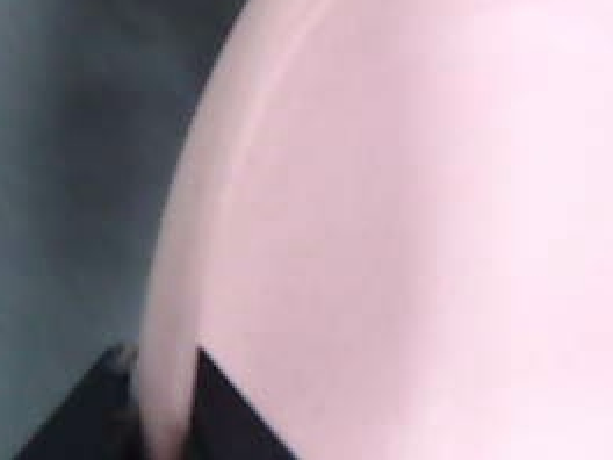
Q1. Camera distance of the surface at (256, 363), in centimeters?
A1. 13.4 centimeters.

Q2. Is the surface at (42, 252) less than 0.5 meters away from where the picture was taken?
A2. Yes.

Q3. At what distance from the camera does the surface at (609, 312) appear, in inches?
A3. 7.3 inches.

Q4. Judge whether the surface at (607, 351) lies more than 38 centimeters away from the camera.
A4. No.

